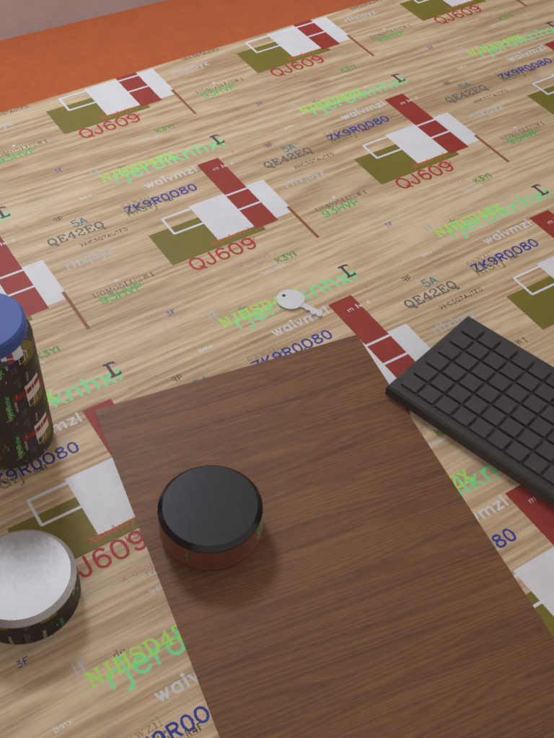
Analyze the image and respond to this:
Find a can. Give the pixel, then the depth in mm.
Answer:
(210, 517), 800 mm

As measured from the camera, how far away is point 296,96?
1.273 m

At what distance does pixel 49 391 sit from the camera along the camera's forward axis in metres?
0.932

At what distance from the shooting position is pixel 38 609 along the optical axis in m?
0.744

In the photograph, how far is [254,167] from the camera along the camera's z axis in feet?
3.841

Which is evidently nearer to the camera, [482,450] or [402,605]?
[402,605]

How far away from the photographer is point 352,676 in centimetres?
75.1

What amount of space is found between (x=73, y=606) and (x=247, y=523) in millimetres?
147

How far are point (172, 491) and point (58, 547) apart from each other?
100 millimetres

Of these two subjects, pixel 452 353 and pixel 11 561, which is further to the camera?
pixel 452 353

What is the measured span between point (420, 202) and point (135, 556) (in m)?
0.543

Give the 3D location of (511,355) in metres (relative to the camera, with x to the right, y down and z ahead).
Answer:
(0.222, -0.013, 0.954)

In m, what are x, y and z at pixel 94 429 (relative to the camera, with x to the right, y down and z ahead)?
(-0.164, 0.055, 0.903)

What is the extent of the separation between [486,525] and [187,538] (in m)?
0.253

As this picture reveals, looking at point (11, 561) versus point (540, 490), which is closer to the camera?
point (11, 561)

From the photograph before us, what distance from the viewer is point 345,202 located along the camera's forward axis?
3.714 feet

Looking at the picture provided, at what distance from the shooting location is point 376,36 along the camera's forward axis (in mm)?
1377

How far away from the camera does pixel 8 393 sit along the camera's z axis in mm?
799
